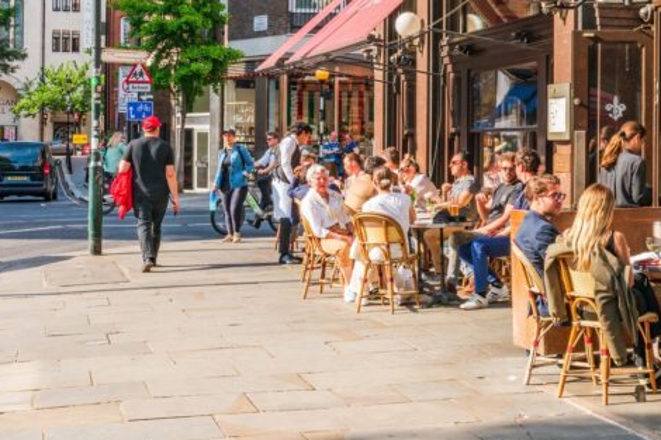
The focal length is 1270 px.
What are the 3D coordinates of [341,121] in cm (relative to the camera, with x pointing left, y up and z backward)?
(-24, 223, -2879)

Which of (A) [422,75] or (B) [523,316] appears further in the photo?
(A) [422,75]

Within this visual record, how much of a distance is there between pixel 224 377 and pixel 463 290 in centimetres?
447

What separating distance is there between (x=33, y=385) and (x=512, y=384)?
10.1 feet

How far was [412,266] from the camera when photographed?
40.5 ft

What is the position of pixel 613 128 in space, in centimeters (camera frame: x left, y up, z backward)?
(-296, 95, -1305)

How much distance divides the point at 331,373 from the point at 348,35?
19.2 feet

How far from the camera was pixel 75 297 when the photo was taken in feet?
43.9

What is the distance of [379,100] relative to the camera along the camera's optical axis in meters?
21.3

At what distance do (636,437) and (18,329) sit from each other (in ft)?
20.1

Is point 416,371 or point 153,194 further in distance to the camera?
point 153,194

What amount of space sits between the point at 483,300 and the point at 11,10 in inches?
1891

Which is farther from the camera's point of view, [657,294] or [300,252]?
[300,252]

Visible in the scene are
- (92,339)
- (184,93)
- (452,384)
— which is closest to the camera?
(452,384)

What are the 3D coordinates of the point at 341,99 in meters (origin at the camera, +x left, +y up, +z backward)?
(-0.24, 2.77, -29.07)

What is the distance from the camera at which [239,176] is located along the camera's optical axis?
65.0ft

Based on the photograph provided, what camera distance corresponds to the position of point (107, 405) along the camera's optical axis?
7779mm

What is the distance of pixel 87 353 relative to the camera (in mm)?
9743

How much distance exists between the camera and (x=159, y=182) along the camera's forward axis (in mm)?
15252

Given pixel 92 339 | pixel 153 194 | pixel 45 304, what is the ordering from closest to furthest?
pixel 92 339, pixel 45 304, pixel 153 194

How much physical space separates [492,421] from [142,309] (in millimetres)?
5742

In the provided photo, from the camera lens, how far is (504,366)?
8.83 m

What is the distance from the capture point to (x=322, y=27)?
57.1 ft
